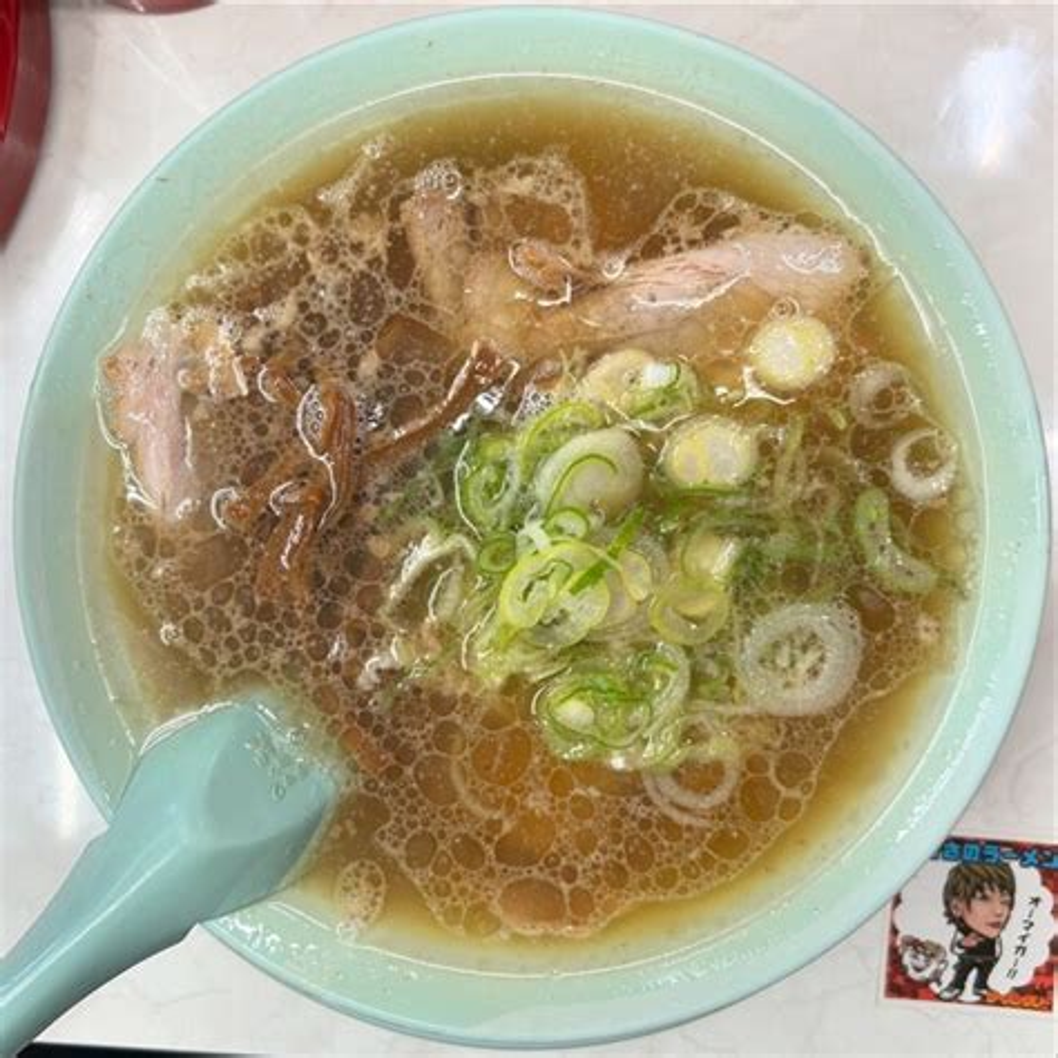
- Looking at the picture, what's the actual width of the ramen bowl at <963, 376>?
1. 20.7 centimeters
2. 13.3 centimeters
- 1
